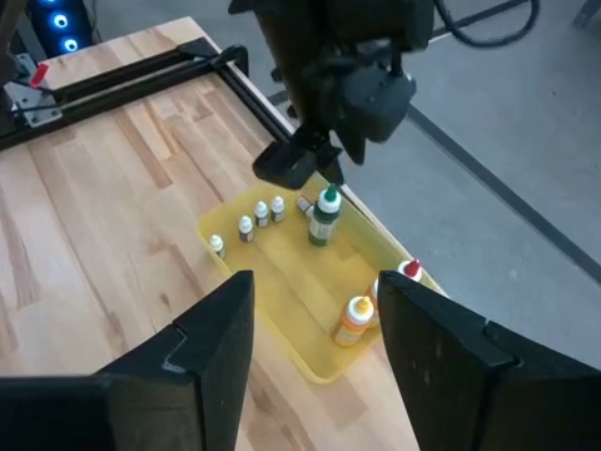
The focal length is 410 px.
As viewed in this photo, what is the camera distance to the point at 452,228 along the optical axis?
1.680m

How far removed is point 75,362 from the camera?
18.52 inches

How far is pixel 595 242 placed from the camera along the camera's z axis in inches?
67.40

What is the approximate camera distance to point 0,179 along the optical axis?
59.6 cm

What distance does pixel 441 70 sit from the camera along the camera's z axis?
224.5 cm

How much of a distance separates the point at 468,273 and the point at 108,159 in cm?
136.1

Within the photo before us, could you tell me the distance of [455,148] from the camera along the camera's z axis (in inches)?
76.12

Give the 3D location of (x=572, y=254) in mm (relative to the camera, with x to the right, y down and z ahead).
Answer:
(1090, 118, 1664)

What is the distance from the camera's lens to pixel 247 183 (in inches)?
24.93

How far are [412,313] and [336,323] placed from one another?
0.448 meters

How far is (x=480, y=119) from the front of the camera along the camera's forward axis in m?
2.056

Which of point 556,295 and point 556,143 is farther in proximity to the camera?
point 556,143

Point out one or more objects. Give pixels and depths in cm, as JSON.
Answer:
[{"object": "green-capped bottle", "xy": [324, 216], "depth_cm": 52.3}]

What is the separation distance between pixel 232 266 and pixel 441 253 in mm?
1235

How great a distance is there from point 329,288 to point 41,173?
0.471 m

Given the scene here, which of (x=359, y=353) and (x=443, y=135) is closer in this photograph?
(x=359, y=353)

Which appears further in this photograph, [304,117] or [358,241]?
[358,241]

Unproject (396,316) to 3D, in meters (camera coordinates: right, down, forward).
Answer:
(0.024, 0.023, 0.103)
